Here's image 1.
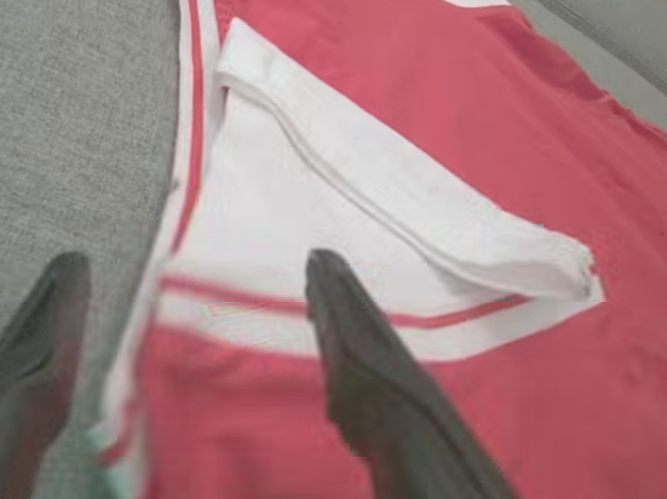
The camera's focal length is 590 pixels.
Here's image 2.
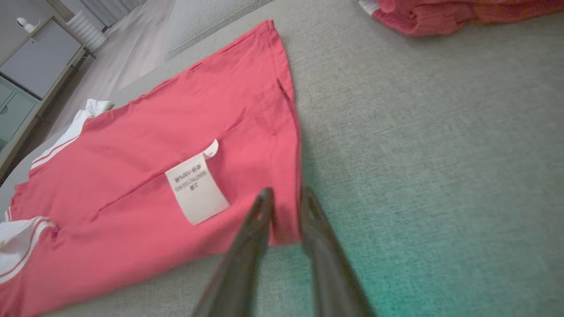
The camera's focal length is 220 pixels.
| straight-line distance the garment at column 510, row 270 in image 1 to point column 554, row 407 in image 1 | 4.5 cm |
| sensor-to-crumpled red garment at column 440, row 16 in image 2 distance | 13.5 cm |
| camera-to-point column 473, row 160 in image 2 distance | 11.0 cm |
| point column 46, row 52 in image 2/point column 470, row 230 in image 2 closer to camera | point column 470, row 230 in image 2 |
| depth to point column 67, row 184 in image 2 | 24.0 cm |
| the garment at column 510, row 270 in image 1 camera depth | 20.2 cm |
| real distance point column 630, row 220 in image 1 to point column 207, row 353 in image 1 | 23.0 cm |
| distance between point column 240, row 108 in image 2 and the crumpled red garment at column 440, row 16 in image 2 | 15.2 cm |
